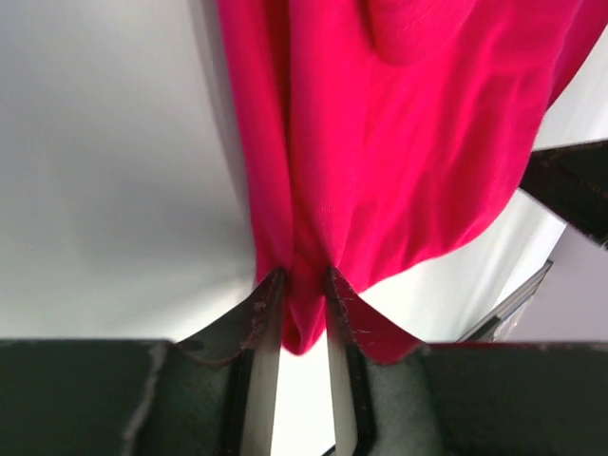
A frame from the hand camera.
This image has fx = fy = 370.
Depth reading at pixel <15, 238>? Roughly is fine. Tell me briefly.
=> Maybe 9 centimeters.
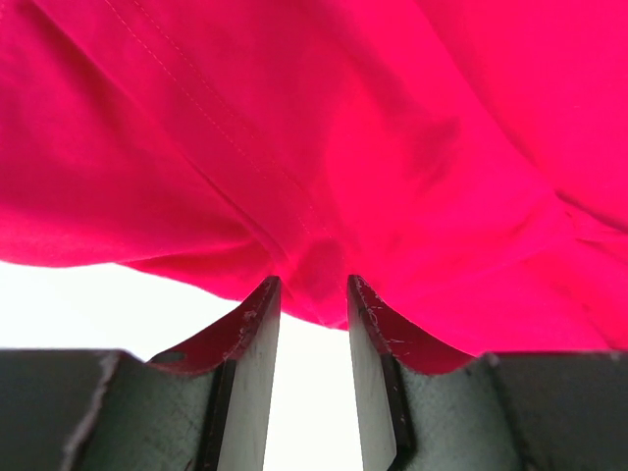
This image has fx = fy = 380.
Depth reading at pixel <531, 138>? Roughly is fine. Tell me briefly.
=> Maybe 15 centimeters.
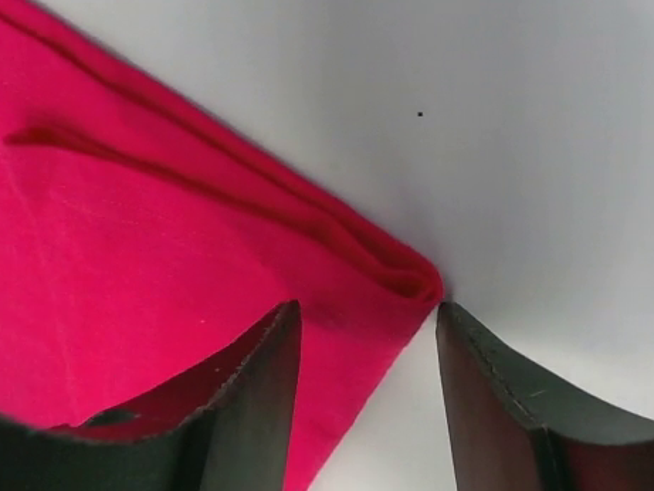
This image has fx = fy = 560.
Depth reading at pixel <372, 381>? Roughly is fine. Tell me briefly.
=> Maybe 18 centimeters.
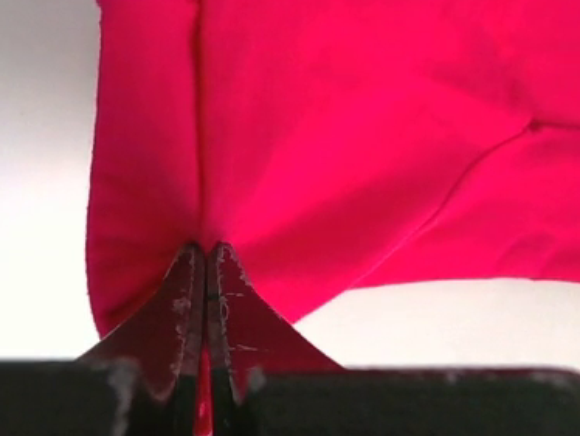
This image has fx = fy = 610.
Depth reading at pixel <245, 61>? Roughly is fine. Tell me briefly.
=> Maybe 19 centimeters.
